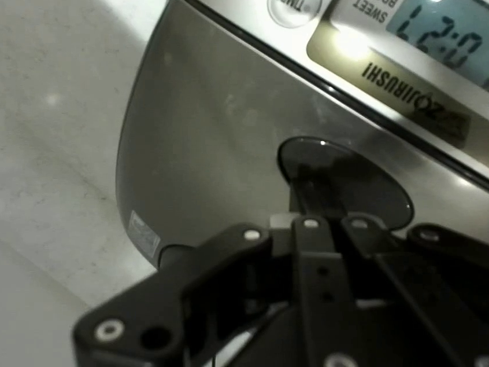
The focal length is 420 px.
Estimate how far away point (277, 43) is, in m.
0.155
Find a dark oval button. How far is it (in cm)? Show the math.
Pixel: (376, 191)
Opposite edges: (280, 146), (413, 212)
Size in the image = √((413 − 280)² + (212 − 146)²) = 148 px
Physical size ≈ 5.8 cm
Distance from the camera = focal length × physical size / size in the image = 420 × 5.8 / 148 = 16.5 cm
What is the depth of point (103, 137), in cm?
60.3
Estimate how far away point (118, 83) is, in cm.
50.7
